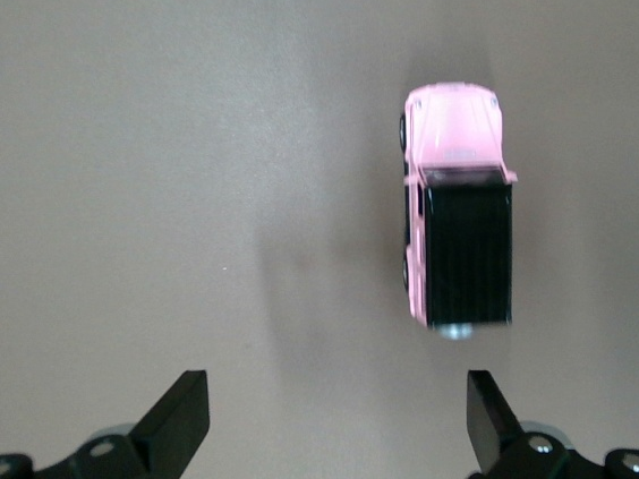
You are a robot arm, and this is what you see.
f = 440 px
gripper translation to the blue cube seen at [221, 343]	blue cube not visible
forward gap from the gripper tips along the approach axis to the jeep	1.8 cm
